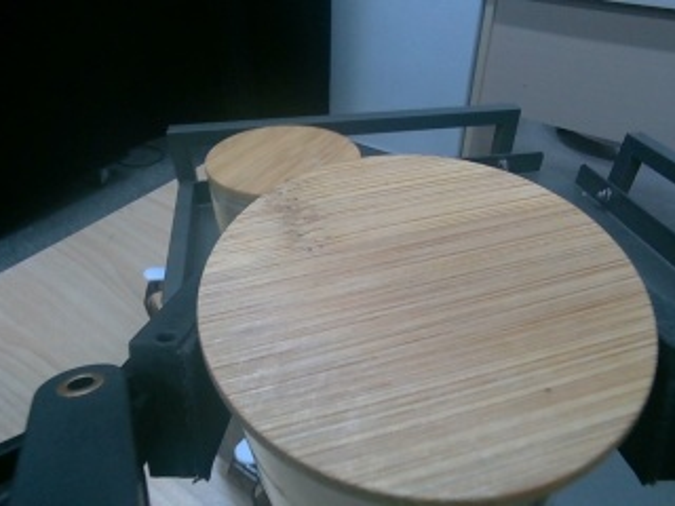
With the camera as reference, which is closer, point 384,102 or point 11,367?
point 11,367

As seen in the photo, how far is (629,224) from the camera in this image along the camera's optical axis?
0.918ft

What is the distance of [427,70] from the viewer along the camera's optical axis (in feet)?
5.011

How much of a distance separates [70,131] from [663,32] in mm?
1692

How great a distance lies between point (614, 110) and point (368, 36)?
0.822 meters

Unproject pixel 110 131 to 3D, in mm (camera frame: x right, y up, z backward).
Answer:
(-733, 394, -1525)

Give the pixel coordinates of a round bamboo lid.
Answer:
(427,321)

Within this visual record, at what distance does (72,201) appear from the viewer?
158.9 centimetres

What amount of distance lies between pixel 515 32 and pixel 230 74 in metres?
0.942

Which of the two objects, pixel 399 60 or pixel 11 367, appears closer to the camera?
pixel 11 367

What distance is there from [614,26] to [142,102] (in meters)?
1.451

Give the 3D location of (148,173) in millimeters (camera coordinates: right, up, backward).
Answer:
(-686, 289, -1710)

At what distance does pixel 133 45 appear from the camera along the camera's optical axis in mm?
1468

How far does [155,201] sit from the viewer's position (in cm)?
54.6

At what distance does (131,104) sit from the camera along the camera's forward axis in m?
1.541

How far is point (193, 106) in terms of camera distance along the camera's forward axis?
1.718 meters

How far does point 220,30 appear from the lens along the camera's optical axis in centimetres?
153.2
